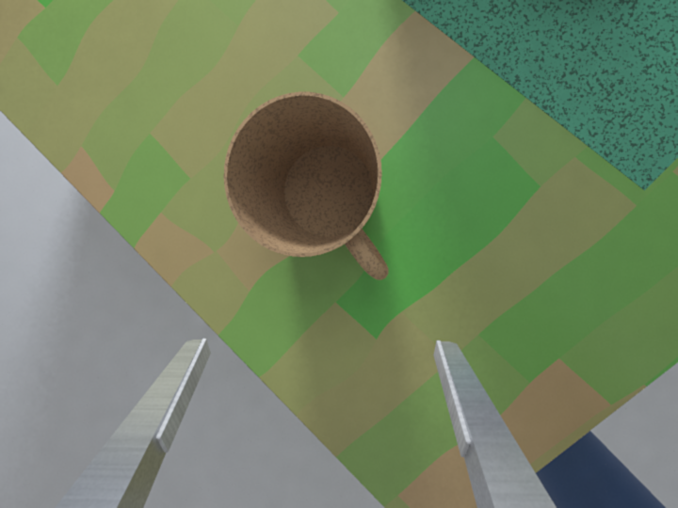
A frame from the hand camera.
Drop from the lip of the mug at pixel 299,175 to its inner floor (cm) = 8
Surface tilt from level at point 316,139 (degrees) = 84
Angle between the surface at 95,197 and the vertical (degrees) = 90
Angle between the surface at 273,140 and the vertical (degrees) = 5
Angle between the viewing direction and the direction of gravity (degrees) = 10
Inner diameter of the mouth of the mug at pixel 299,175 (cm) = 8
